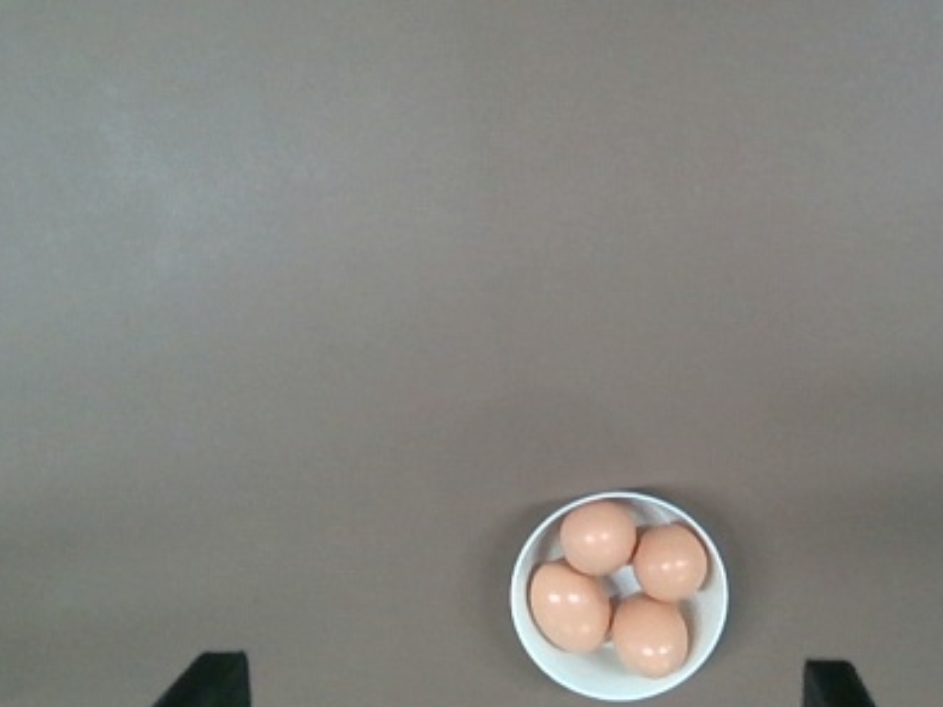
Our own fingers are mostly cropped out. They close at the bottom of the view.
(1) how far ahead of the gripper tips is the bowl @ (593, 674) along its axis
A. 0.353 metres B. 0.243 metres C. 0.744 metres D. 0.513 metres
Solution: A. 0.353 metres
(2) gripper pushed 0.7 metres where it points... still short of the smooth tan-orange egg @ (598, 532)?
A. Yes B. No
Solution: B. No
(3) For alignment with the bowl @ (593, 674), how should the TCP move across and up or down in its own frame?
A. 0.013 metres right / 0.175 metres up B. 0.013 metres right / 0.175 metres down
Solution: B. 0.013 metres right / 0.175 metres down
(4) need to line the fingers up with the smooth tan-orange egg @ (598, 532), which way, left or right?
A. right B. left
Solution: A. right
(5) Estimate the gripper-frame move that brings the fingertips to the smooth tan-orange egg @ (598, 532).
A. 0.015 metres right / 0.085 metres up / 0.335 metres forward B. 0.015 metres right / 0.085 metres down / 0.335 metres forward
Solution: B. 0.015 metres right / 0.085 metres down / 0.335 metres forward
